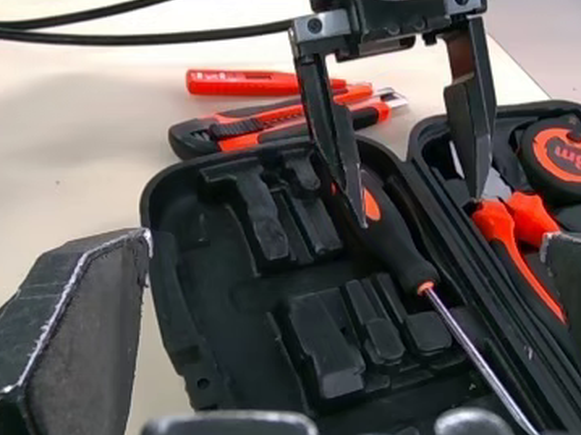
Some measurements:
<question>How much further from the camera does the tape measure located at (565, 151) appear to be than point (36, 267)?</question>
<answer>28.5 centimetres</answer>
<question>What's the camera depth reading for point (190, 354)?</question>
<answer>25.6 centimetres</answer>
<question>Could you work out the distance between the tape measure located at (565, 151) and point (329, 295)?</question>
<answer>17.0 centimetres</answer>
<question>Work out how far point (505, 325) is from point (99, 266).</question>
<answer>23.4 centimetres</answer>
